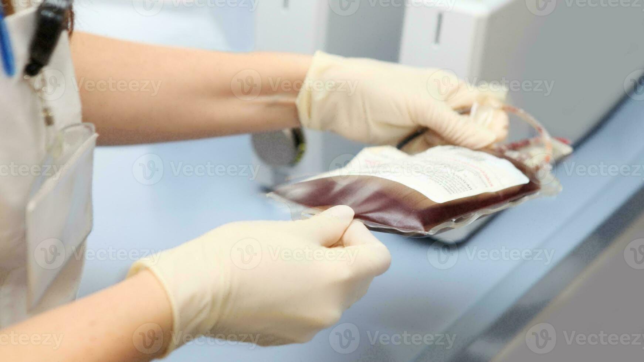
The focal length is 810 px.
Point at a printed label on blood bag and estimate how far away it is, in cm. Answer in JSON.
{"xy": [433, 171], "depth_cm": 50.4}
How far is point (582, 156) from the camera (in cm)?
65.5
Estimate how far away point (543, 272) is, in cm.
53.4
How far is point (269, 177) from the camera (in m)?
0.706
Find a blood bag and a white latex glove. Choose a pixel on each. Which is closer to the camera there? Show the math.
Blood bag: at (432, 184), depth ≈ 48.6 cm
White latex glove: at (269, 277), depth ≈ 43.7 cm
Depths: 43.7 < 48.6
Answer: white latex glove
